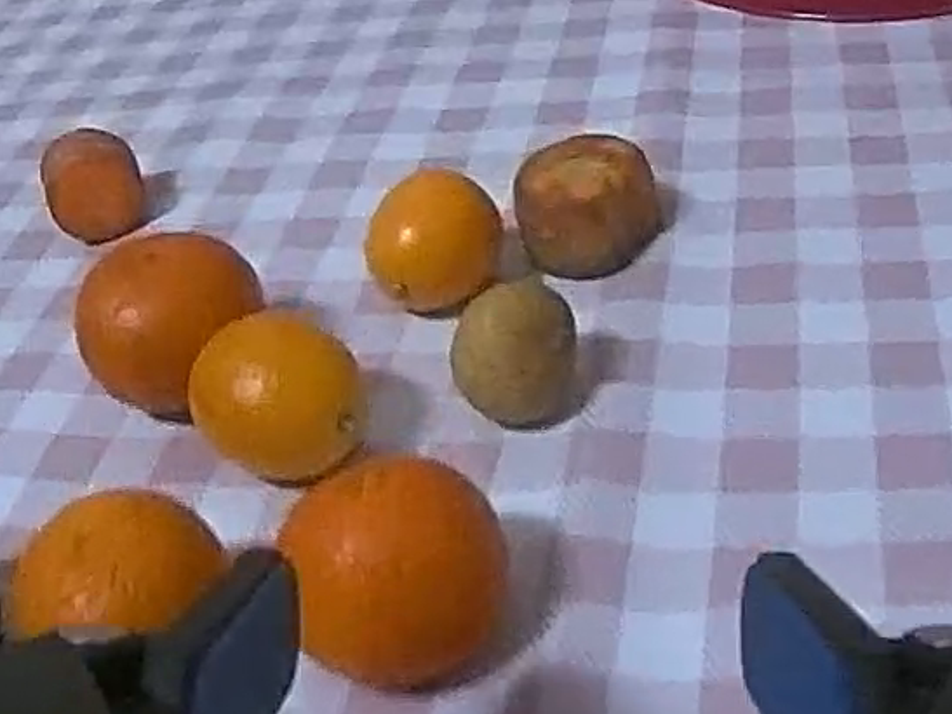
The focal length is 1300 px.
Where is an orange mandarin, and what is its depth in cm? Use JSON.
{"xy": [394, 572], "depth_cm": 19.5}
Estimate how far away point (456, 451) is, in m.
0.255
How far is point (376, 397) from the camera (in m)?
0.275
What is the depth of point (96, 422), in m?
0.282
